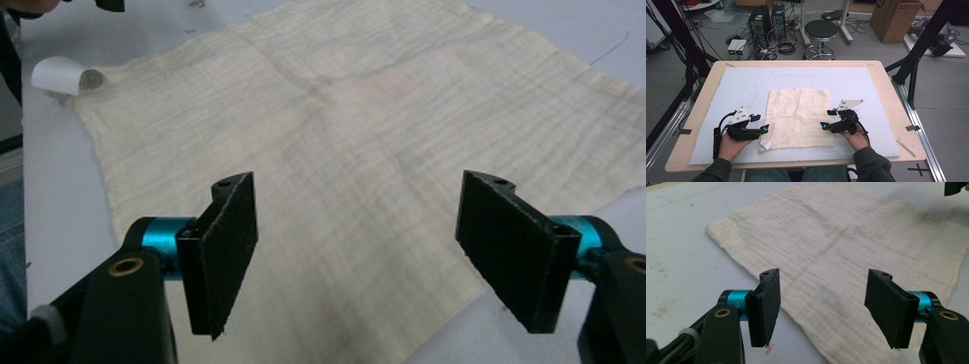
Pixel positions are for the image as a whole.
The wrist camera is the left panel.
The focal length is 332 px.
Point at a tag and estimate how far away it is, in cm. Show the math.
Location: (62, 76)
Opposite edges: (63, 95), (72, 59)
Size in pixels = sqrt((72 - 63)^2 + (95 - 59)^2) = 37 px
True size ≈ 2.7 cm
Distance from the camera = focal length * true size / size in pixels = 332 * 2.7 / 37 = 24.2 cm
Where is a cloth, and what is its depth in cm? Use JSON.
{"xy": [358, 152], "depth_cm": 18.7}
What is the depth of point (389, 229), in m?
0.157
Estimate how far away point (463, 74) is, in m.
0.218
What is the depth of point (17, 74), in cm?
30.7
